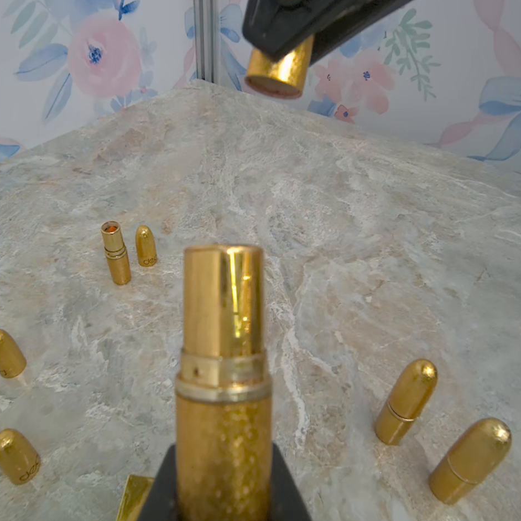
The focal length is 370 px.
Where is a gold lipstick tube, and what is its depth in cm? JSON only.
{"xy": [222, 380], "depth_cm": 6.5}
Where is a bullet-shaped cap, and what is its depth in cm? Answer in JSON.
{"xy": [4, 352], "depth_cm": 27.3}
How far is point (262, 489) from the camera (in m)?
0.07
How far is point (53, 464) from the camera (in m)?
0.24
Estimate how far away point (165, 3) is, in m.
0.67
